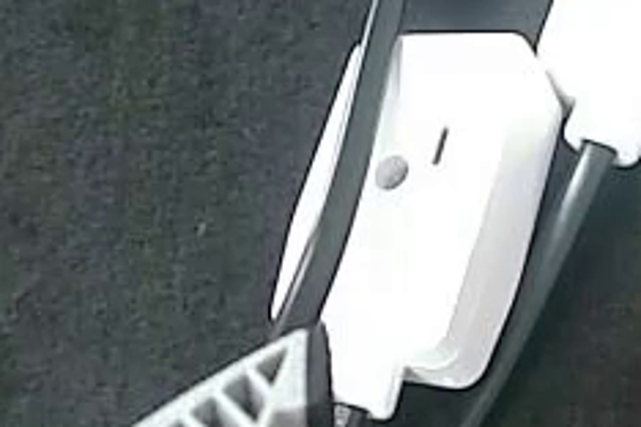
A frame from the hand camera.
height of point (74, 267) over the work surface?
0.0 cm.

